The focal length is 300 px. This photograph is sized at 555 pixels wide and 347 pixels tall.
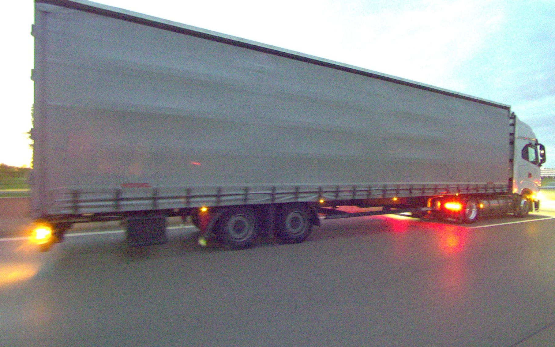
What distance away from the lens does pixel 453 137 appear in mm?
9158

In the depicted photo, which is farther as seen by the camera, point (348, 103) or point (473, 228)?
point (473, 228)

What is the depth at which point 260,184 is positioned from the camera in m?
6.01

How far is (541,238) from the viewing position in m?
7.78

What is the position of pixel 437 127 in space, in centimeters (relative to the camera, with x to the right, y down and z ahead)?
(473, -131, 877)

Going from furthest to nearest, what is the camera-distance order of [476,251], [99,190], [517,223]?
[517,223]
[476,251]
[99,190]

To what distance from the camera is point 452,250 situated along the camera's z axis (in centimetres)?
618

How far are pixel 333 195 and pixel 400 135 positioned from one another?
2725 mm

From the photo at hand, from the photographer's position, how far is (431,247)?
6412mm

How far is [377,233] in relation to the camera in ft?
26.1

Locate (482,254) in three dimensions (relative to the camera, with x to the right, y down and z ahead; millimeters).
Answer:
(4106, 1563, 5913)

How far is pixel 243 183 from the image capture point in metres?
5.85

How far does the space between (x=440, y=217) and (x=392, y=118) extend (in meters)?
3.79

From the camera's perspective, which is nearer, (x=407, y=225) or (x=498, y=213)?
(x=407, y=225)

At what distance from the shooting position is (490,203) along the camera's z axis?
10591 mm

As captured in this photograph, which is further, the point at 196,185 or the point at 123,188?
the point at 196,185

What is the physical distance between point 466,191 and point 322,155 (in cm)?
577

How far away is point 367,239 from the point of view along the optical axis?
7156 mm

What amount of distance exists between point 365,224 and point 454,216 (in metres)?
2.83

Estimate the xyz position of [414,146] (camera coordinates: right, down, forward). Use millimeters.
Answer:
(3846, -729, 8325)

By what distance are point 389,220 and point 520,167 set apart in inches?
270

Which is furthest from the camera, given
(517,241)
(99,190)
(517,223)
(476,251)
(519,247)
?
(517,223)

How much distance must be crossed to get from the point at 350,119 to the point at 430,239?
3430 millimetres
